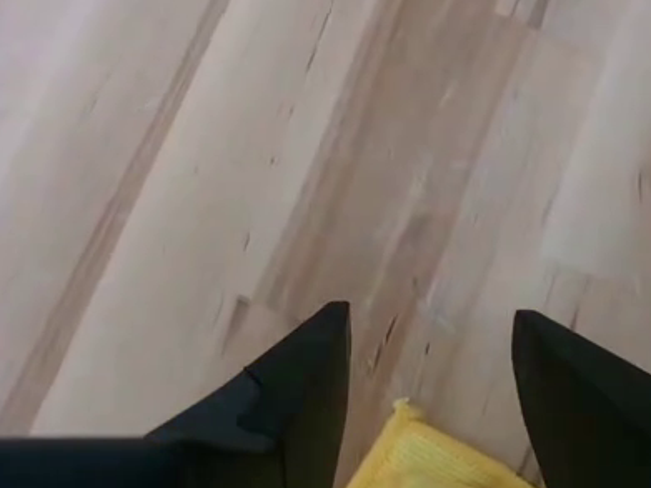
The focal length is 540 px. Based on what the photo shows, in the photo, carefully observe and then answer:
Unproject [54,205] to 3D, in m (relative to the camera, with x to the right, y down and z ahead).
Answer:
(-0.090, -0.013, 0.190)

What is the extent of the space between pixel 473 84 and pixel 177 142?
0.10 meters

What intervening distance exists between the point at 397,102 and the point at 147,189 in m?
0.09

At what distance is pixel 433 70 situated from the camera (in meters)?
0.18

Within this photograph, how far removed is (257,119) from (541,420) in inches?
5.43

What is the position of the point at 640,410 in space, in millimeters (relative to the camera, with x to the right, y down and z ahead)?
(38, 20, 62)

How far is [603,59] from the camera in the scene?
7.13 inches

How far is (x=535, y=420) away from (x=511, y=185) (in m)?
0.11

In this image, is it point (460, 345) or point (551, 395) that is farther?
point (460, 345)

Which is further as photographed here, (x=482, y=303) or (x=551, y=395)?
(x=482, y=303)

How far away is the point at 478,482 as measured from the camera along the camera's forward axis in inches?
6.46

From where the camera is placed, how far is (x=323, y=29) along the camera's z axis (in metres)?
0.19

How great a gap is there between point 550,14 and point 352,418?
0.16 metres

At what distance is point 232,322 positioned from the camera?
0.18 m

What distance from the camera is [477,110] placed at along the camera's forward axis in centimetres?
18.3

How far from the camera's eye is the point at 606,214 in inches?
6.95

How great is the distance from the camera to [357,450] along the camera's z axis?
17.6 cm

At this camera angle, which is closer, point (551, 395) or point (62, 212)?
point (551, 395)

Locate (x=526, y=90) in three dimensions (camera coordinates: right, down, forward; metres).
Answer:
(0.071, -0.054, 0.182)

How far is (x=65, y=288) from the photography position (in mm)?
188

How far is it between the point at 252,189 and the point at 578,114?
11.7 centimetres
